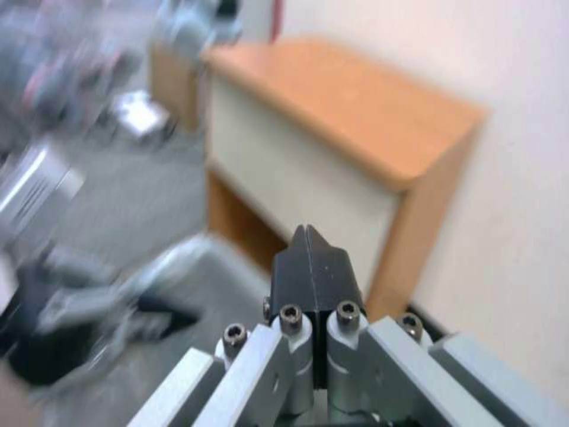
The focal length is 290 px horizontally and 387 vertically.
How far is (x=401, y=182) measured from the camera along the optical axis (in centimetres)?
29.7

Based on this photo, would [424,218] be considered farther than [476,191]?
No

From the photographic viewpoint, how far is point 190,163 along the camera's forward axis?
1.055 m

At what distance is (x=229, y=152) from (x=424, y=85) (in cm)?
35.8

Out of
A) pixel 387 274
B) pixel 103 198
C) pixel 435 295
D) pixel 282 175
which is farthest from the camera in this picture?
pixel 103 198

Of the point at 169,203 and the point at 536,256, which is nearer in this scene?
the point at 536,256

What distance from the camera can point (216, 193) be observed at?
0.633 metres

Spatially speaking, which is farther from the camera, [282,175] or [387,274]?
[282,175]

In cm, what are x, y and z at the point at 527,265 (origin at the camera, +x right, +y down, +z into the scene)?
(45.7, 7.3, 54.1)

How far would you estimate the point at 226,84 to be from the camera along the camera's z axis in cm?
47.8

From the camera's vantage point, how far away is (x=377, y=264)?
0.365 meters

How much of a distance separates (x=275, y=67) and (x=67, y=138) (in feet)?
3.218

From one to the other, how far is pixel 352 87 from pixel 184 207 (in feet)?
2.075

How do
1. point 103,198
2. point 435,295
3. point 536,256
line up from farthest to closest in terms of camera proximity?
point 103,198 > point 435,295 > point 536,256

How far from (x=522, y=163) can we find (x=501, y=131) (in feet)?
0.175

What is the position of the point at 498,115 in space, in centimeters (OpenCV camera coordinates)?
(37.7, -13.0, 50.9)

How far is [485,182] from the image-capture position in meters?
0.553

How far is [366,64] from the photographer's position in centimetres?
53.8

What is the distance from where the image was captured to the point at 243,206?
28.69 inches

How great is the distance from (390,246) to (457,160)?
0.185m

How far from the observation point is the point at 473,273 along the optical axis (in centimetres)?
61.7

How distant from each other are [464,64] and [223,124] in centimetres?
44.5

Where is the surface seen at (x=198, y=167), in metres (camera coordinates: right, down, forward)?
(-0.313, -0.125, 1.046)
